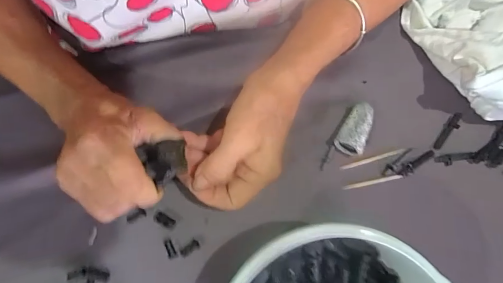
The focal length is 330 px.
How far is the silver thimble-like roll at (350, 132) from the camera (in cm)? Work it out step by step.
Edges: (368, 103), (343, 154)
Physical size ≈ 5.0 cm
Size in pixels = √((368 - 343)² + (154 - 103)²) = 57 px
Depth = focal length · physical size / size in pixels = 330 · 5.0 / 57 = 28.9 cm
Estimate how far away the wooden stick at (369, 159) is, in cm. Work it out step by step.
Edges: (340, 168), (406, 149)
Physical size ≈ 6.2 cm
Size in pixels = √((406 - 340)² + (168 - 149)²) = 69 px
Depth = focal length · physical size / size in pixels = 330 · 6.2 / 69 = 29.7 cm
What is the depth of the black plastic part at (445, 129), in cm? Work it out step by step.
Edges: (461, 113), (433, 149)
Physical size ≈ 4.1 cm
Size in pixels = √((461 - 433)² + (149 - 113)²) = 46 px
Depth = focal length · physical size / size in pixels = 330 · 4.1 / 46 = 29.4 cm
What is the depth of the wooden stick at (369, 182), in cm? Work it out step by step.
Edges: (343, 188), (402, 175)
Physical size ≈ 5.4 cm
Size in pixels = √((402 - 343)² + (188 - 175)²) = 60 px
Depth = focal length · physical size / size in pixels = 330 · 5.4 / 60 = 29.7 cm
